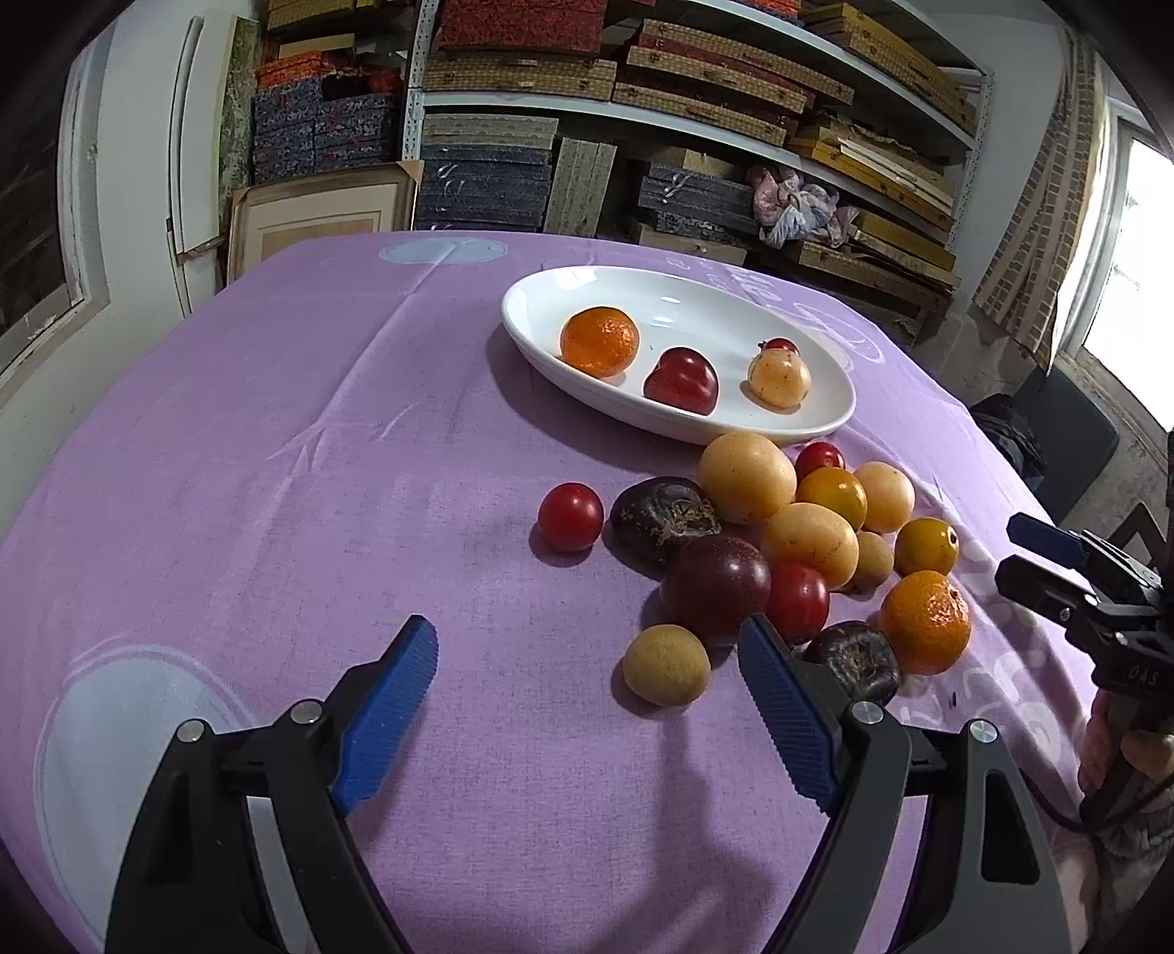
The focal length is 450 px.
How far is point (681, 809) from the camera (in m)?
0.117
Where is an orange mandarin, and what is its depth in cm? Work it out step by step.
Position in the image: (600, 342)
Opposite edges: (565, 323), (635, 358)
Apparent size = √((635 - 565)² + (358 - 323)²) = 78 px
Actual size ≈ 4.6 cm
Depth = focal length · actual size / apparent size = 450 · 4.6 / 78 = 26.5 cm
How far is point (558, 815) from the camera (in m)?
0.112
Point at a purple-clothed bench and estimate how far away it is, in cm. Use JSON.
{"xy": [294, 478], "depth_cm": 18.8}
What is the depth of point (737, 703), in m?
0.147
